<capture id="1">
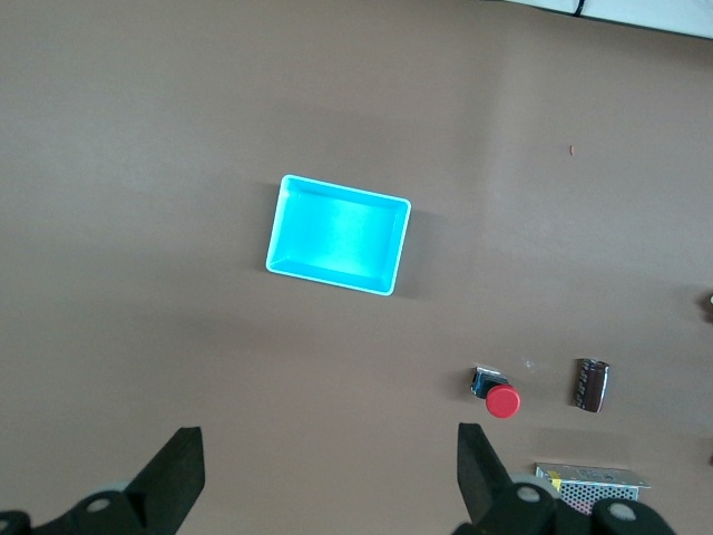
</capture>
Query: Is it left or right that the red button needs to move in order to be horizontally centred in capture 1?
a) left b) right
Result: a)
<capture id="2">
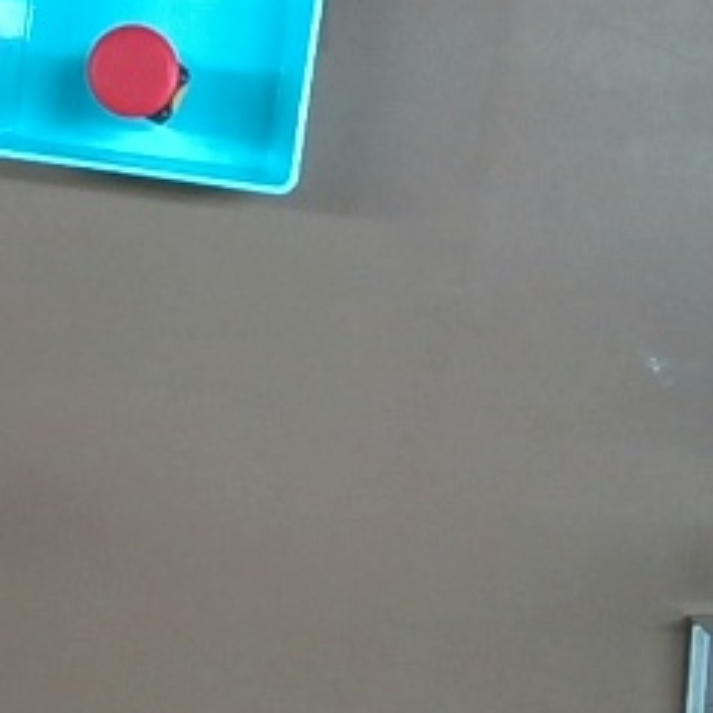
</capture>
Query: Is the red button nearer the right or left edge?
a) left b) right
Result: a)
